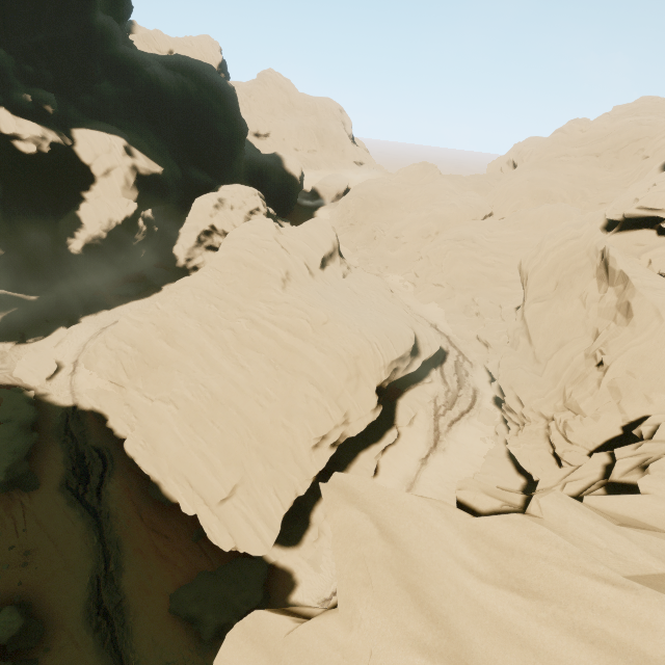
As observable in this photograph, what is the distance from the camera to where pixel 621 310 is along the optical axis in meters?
18.1

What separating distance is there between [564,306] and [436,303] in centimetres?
2457

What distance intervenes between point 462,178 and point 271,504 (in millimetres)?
62874

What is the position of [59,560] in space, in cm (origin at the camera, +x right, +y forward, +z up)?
(-1797, 2191, -1503)

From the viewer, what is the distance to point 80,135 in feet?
128

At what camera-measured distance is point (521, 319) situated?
85.3 ft

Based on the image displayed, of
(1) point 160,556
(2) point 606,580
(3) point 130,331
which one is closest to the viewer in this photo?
(2) point 606,580

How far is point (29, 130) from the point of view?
3428 cm

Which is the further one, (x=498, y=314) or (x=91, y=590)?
(x=498, y=314)

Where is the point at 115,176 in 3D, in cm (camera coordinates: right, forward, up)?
(-2627, 4031, 1896)

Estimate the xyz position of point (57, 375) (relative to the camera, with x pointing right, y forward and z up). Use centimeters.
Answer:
(-2653, 3209, -416)

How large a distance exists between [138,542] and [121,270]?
34.0 m

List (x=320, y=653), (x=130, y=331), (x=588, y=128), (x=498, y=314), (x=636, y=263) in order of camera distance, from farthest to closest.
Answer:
(x=588, y=128) > (x=498, y=314) > (x=130, y=331) > (x=636, y=263) > (x=320, y=653)

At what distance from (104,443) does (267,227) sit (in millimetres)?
24852

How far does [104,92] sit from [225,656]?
60.8 metres

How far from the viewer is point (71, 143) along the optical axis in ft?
125

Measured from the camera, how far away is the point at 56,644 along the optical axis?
19375 mm

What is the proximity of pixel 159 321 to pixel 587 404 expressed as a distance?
3090 centimetres

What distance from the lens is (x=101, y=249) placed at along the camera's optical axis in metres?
40.0

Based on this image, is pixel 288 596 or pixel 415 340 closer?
pixel 288 596

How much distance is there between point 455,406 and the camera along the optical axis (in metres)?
33.2

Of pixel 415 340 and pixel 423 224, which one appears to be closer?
pixel 415 340

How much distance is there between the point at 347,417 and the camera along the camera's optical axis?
25.2 meters
